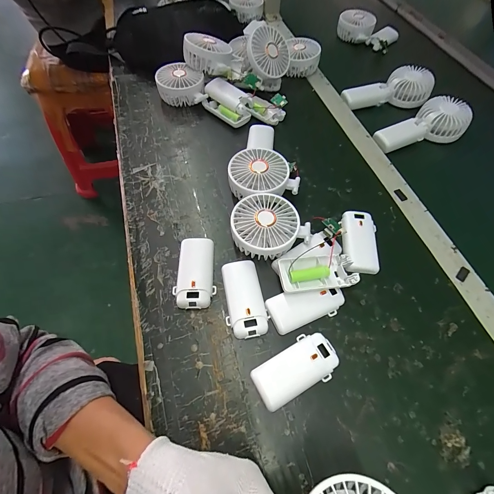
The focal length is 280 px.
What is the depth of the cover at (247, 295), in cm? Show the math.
Edges: (237, 261), (250, 338)
True size: about 9.4 cm
Apparent size = sqrt((250 - 237)^2 + (338 - 261)^2) = 78 px
Depth = focal length * true size / apparent size = 280 * 9.4 / 78 = 33.7 cm
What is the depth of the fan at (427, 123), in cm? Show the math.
Edges: (384, 153), (466, 103)
True size: about 17.9 cm
Apparent size = sqrt((466 - 384)^2 + (153 - 103)^2) = 96 px
Depth = focal length * true size / apparent size = 280 * 17.9 / 96 = 52.2 cm
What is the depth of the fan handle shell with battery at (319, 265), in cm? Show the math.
Edges: (280, 282), (358, 273)
True size: about 9.8 cm
Apparent size = sqrt((358 - 280)^2 + (282 - 273)^2) = 79 px
Depth = focal length * true size / apparent size = 280 * 9.8 / 79 = 34.7 cm
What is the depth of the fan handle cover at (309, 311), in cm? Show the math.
Edges: (270, 317), (341, 290)
True size: about 9.1 cm
Apparent size = sqrt((341 - 270)^2 + (317 - 290)^2) = 76 px
Depth = focal length * true size / apparent size = 280 * 9.1 / 76 = 33.5 cm
